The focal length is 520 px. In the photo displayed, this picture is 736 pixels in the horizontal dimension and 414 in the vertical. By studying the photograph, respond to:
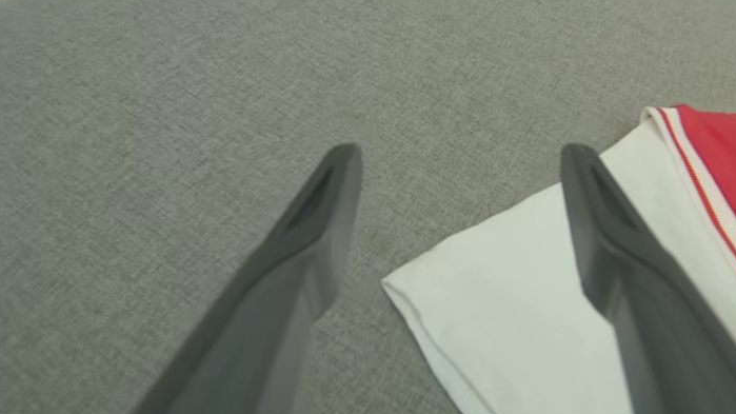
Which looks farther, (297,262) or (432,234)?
(432,234)

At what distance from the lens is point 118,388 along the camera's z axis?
14.9 cm

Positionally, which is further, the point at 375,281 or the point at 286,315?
the point at 375,281

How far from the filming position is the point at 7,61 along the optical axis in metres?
0.210

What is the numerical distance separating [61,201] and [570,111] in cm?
18.6

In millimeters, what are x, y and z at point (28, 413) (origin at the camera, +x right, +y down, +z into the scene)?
(-84, 51, 147)

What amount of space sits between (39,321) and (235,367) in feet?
0.374

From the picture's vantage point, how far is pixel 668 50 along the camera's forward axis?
238 millimetres

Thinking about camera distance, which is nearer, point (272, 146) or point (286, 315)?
point (286, 315)

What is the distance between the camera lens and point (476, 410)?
146 millimetres

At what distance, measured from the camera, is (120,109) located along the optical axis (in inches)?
7.70

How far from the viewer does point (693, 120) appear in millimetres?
188

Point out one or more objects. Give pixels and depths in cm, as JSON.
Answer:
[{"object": "white sleeve", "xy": [509, 318], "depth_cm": 15.7}]

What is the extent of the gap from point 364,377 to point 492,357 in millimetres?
37

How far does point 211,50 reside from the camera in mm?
214

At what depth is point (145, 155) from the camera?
0.605ft

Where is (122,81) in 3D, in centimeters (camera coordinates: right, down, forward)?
(-9.2, -4.8, 20.3)

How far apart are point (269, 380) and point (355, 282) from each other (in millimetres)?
92
